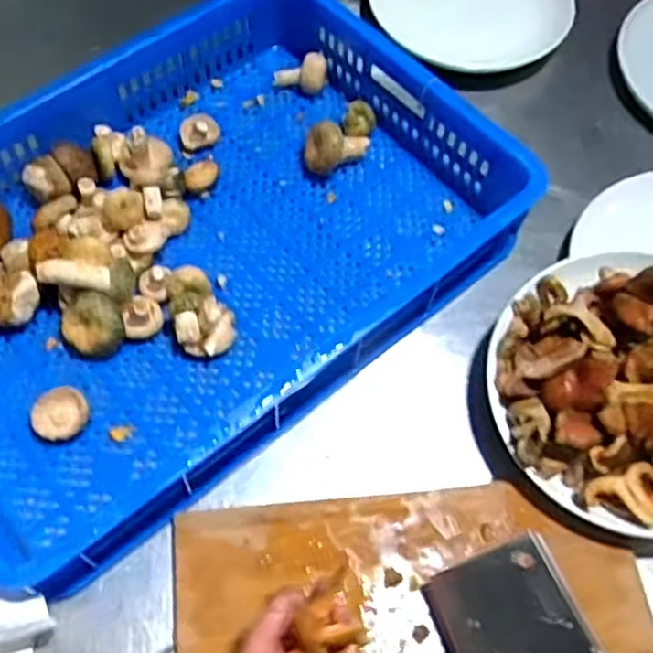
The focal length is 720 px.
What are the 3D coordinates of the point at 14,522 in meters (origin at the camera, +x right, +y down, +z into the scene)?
(-0.267, 0.168, 0.605)

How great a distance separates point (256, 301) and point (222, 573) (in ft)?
0.88

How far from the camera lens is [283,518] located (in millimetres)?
616

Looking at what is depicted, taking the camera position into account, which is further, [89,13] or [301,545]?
[89,13]

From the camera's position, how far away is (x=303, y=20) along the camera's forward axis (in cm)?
85.2

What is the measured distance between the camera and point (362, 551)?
600mm

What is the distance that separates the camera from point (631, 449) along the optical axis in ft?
2.00

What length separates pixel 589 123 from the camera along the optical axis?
906 mm

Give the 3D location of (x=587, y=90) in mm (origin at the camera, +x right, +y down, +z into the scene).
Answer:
(330, -299, 929)

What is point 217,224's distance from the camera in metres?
0.76

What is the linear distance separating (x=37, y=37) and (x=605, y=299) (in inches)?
39.89

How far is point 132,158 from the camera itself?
2.513ft

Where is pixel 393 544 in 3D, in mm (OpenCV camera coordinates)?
(55, 180, 601)

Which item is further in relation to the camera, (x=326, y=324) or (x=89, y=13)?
(x=89, y=13)

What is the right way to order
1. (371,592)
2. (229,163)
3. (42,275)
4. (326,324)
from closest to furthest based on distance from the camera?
(371,592)
(42,275)
(326,324)
(229,163)

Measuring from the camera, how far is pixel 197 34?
2.640ft

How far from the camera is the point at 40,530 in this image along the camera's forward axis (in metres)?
0.61

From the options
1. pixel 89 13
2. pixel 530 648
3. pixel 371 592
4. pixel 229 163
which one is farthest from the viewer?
pixel 89 13

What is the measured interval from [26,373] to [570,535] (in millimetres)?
503

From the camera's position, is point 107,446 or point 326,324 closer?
point 107,446

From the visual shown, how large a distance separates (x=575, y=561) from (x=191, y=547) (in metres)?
0.32

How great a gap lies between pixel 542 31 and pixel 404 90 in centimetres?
26.9

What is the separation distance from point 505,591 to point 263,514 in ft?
0.67
